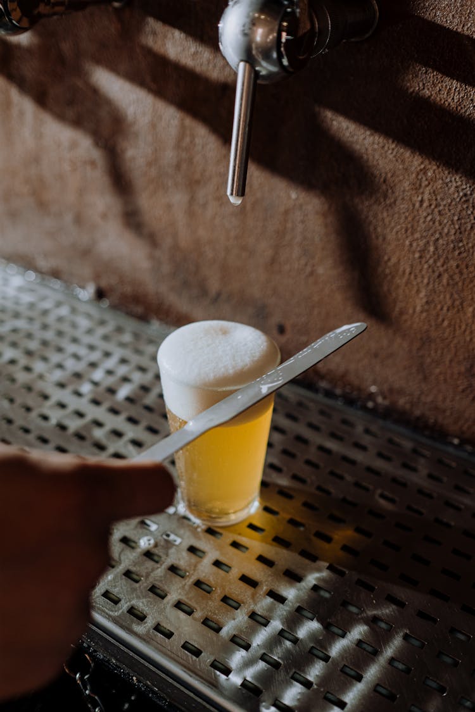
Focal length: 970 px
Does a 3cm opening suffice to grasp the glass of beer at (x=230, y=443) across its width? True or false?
false
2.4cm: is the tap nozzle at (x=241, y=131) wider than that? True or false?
false
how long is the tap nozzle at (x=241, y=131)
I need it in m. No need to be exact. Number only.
0.08
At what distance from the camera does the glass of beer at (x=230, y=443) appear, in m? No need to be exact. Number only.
0.60
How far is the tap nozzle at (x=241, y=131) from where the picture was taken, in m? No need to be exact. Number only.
0.55
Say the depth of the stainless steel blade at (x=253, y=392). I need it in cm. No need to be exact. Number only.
55
